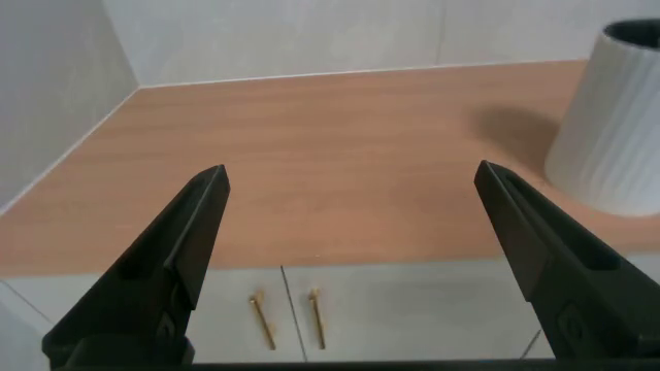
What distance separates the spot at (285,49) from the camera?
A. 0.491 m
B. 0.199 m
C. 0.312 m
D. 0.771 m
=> D
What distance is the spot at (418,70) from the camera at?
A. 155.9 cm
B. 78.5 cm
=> B
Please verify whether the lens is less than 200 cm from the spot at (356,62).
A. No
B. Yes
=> B
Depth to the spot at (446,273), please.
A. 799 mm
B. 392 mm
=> B
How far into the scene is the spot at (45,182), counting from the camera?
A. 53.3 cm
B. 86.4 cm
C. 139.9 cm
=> A
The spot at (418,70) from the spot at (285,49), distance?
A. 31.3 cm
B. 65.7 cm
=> A
